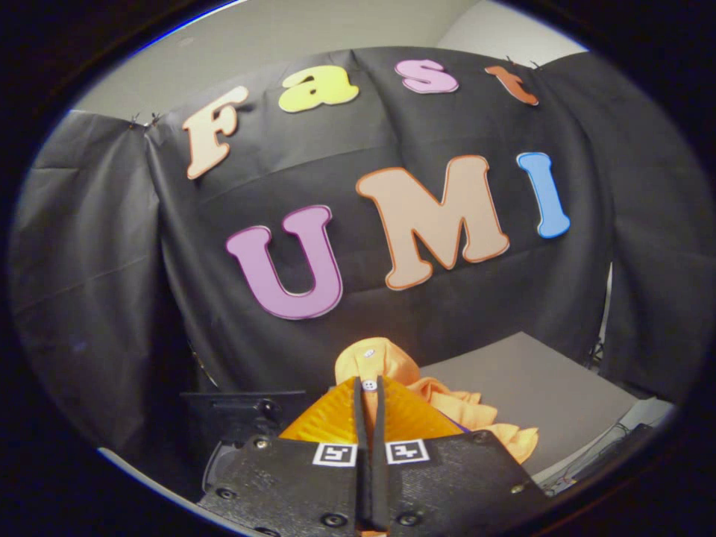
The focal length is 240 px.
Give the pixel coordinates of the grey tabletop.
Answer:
(544,388)

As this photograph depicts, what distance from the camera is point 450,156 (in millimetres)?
496

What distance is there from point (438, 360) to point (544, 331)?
14.40 inches

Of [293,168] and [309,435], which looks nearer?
[309,435]

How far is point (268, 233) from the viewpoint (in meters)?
0.558

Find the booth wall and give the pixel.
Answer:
(112, 246)

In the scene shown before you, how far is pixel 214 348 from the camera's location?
0.570 m

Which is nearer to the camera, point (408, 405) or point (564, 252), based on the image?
point (408, 405)

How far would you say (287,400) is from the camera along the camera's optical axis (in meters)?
0.369

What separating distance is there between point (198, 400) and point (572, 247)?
1074mm

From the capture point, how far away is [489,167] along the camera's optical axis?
492mm

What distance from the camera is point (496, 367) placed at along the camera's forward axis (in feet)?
1.021

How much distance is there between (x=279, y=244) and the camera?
569 mm

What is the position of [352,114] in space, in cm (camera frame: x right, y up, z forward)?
(-2.1, 44.6, 50.0)

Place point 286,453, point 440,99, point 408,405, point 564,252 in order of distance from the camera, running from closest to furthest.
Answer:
point 286,453 → point 408,405 → point 440,99 → point 564,252

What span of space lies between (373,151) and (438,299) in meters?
0.436

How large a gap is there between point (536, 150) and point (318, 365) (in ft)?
3.117

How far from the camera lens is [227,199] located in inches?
22.01

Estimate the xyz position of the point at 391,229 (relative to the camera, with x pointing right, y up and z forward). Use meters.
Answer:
(0.070, 0.096, 0.511)
